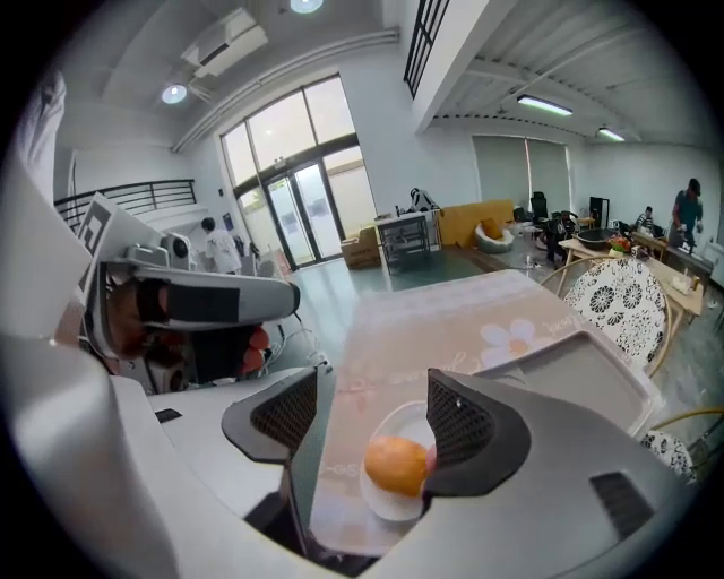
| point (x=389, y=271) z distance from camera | 2637 mm |
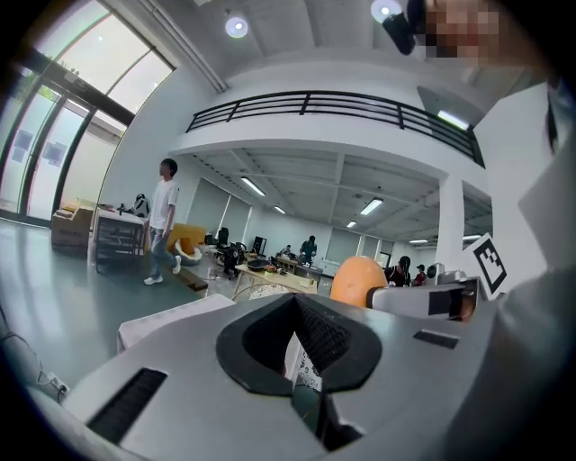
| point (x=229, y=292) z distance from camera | 2501 mm |
